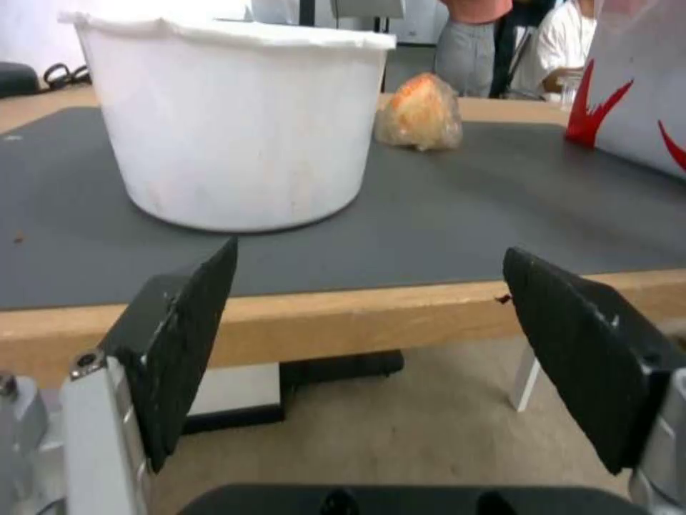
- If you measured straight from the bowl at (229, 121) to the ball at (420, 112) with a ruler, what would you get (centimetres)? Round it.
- 27 cm
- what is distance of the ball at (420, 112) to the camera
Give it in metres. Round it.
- 0.40 m
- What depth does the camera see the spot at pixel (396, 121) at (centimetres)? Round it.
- 41 cm
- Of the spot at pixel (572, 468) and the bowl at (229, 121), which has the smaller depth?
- the bowl at (229, 121)
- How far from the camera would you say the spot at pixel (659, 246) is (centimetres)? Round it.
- 25 cm
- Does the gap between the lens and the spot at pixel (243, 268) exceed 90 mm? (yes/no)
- yes
